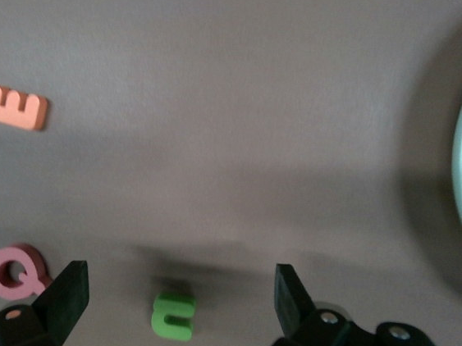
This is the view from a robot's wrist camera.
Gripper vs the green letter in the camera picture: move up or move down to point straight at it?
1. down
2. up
1
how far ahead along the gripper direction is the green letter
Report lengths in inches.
0.8 in
